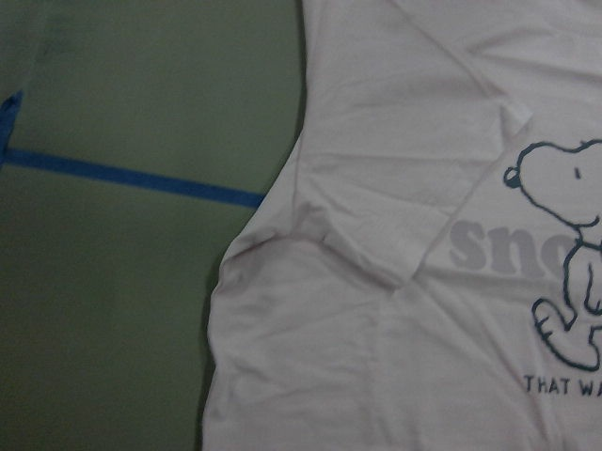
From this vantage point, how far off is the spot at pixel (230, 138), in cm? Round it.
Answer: 28
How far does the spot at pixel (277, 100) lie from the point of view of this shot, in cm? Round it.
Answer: 29
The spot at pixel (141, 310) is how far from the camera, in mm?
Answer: 252
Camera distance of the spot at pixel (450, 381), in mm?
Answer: 275
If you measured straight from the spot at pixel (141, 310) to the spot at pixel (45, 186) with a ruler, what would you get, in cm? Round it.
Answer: 9
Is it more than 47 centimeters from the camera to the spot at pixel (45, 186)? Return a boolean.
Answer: false
